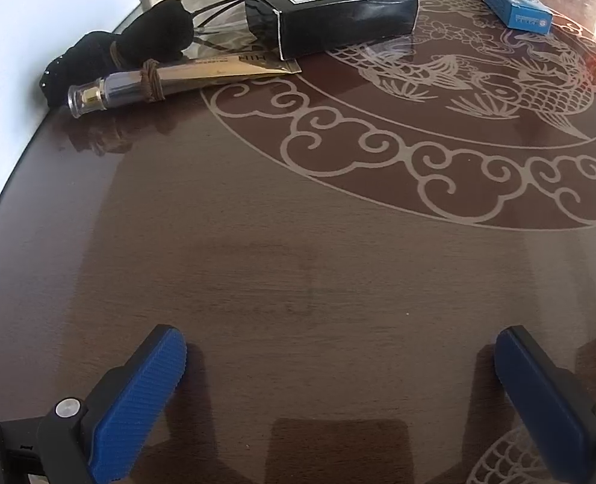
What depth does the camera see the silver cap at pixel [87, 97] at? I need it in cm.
18.3 centimetres.
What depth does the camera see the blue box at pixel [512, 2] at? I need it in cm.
21.1 centimetres.
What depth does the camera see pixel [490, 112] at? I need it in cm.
17.3 centimetres.
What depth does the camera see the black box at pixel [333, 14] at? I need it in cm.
19.3 centimetres.
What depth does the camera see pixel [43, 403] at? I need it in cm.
11.3 centimetres.
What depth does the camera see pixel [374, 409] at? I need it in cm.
10.6 centimetres.
